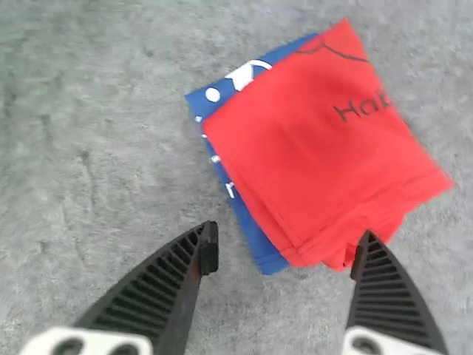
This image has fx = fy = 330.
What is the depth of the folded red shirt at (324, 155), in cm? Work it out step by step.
True span ≈ 13.5 cm
Edges: (247, 205), (395, 110)
Apparent span = √((395 - 247)² + (205 - 110)²) = 176 px
Depth = focal length × true span / apparent span = 330 × 13.5 / 176 = 25.3 cm
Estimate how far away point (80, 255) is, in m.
0.272
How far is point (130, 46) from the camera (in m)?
0.280
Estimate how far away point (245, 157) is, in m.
0.255
